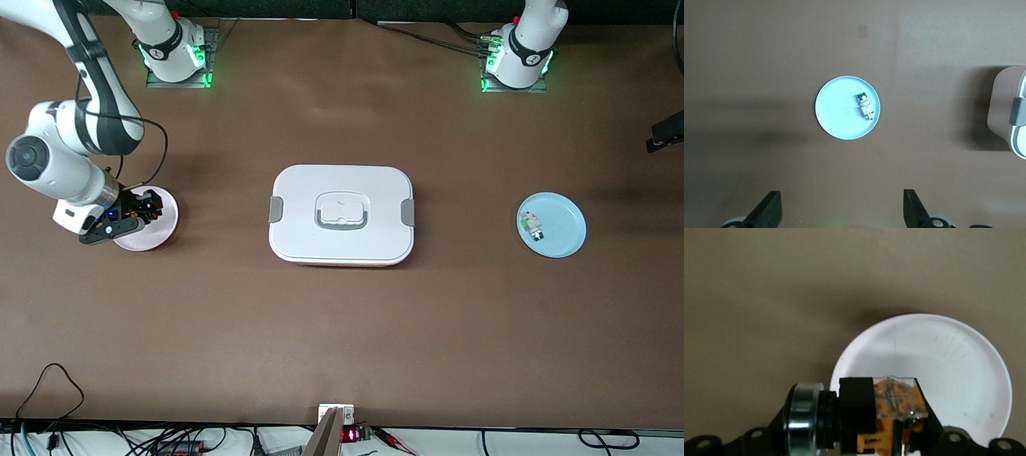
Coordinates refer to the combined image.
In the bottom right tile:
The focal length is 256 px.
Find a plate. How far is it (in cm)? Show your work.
Position in the image: (955, 366)
Edges: (854, 340), (1012, 399)
Apparent span = √((1012 - 854)² + (399 - 340)²) = 169 px
Actual span ≈ 16.8 cm
Depth = focal length · actual span / apparent span = 256 · 16.8 / 169 = 25.4 cm
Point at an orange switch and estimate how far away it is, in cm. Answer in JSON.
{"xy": [880, 417], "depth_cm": 11.5}
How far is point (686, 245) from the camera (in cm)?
26.2
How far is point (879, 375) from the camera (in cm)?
27.4
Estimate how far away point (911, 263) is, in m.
0.252
